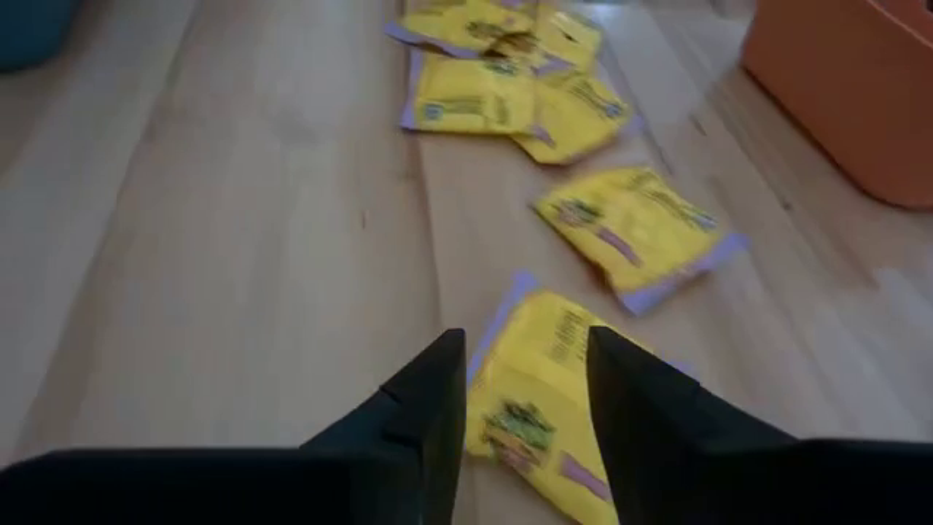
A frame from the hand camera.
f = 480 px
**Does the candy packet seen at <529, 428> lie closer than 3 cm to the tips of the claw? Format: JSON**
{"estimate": false}

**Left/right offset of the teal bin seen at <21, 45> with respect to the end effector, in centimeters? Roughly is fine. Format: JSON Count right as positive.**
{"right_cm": -24}

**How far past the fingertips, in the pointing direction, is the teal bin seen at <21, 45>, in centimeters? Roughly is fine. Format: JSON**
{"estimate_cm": 17}

